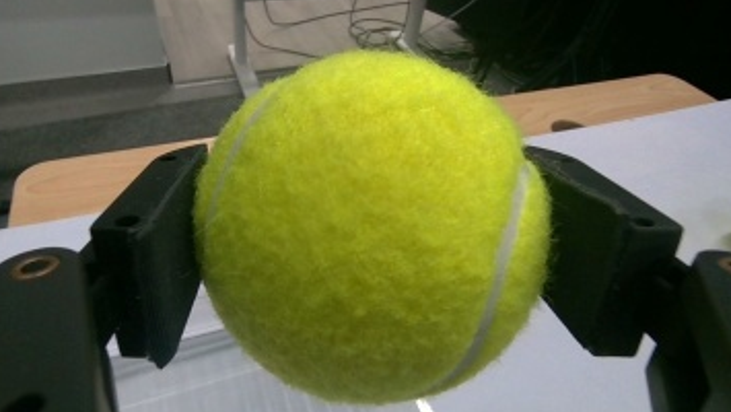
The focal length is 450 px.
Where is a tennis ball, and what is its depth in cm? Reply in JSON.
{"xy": [371, 215], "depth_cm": 7.4}
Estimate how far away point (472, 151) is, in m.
0.08
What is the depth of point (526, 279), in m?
0.08
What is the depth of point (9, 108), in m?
1.47
